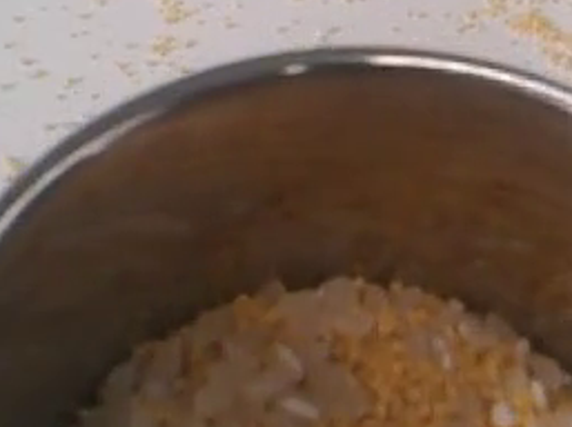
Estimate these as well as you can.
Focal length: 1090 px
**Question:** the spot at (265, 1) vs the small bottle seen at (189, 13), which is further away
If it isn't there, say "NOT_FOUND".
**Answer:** NOT_FOUND

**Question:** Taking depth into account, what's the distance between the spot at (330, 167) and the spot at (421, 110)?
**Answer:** Approximately 0.014m

